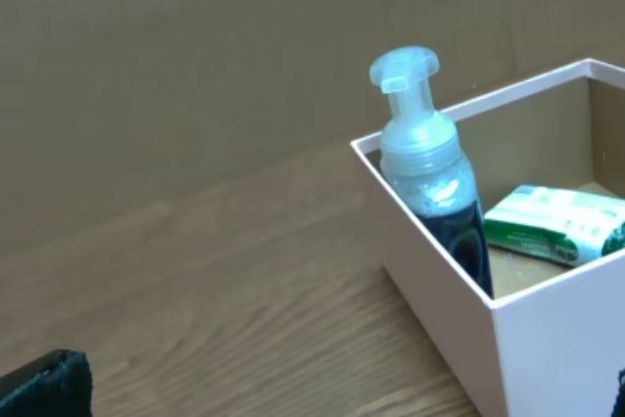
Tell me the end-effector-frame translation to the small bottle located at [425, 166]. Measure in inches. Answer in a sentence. In the gripper's own frame, the offset from the fingertips to the small bottle located at [425, 166] is 1.5 inches right, 1.7 inches down and 7.4 inches forward.
